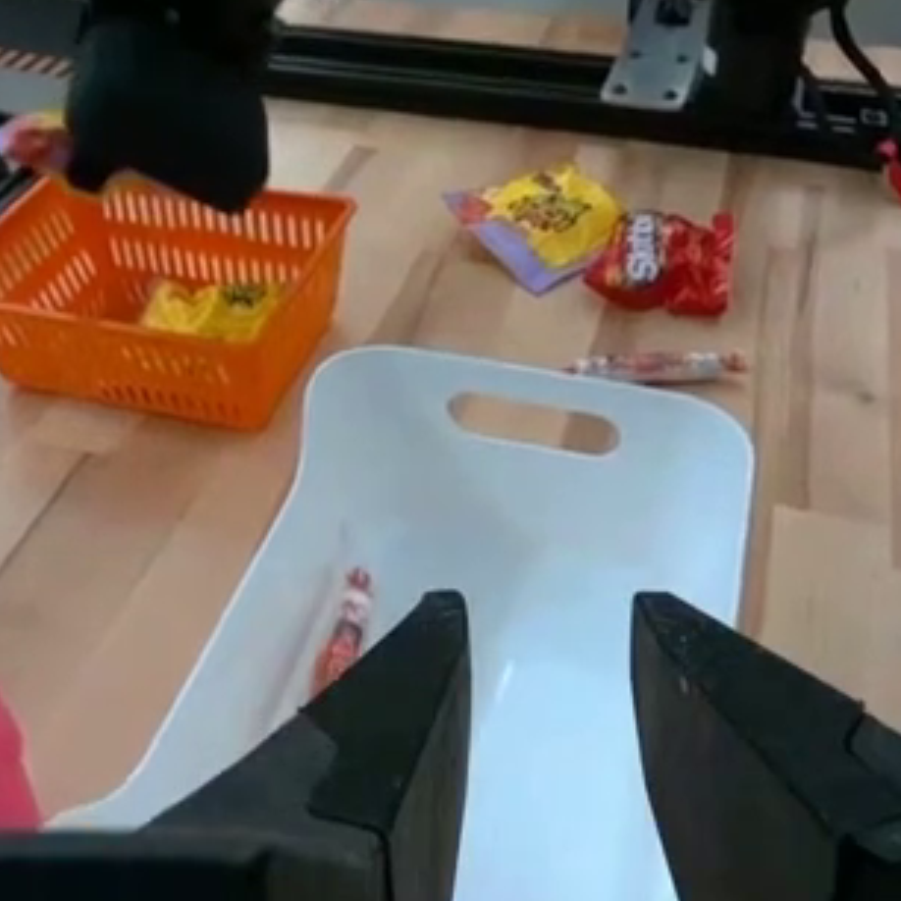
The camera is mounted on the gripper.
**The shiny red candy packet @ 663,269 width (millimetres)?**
64

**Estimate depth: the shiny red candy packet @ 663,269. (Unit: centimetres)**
45.1

